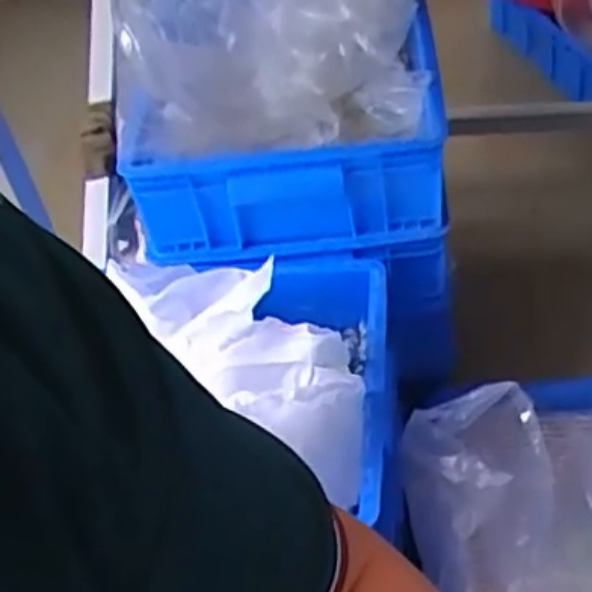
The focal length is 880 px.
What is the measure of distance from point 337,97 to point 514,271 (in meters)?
0.574

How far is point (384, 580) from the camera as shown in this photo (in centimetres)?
37.9

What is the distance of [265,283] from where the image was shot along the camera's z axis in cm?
74.6

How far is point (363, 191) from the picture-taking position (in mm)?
815

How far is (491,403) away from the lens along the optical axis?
723 mm

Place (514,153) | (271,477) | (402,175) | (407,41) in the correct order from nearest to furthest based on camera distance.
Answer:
1. (271,477)
2. (402,175)
3. (407,41)
4. (514,153)

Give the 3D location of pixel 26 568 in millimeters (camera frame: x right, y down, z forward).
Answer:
(-67, 68, 221)

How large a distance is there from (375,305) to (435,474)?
0.162 meters

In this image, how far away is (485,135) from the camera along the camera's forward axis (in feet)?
4.109

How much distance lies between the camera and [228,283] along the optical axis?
0.767m

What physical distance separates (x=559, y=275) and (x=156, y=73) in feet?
2.388

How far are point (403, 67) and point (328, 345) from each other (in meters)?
0.350

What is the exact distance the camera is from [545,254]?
51.50 inches

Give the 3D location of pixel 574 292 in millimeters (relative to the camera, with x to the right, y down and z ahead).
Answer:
(426, -7, 1327)

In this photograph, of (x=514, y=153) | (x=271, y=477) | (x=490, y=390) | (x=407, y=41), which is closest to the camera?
(x=271, y=477)

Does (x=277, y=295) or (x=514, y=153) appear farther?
(x=514, y=153)

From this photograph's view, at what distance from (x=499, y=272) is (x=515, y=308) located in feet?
0.251

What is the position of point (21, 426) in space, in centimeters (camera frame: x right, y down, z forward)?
(-6.8, 3.3, 22.6)

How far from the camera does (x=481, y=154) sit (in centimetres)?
127.1

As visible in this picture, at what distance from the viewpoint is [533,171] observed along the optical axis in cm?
126.8

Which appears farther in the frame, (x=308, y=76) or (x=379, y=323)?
(x=308, y=76)

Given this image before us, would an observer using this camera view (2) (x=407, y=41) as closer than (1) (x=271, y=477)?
No

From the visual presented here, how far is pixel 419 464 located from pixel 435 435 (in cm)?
2.9
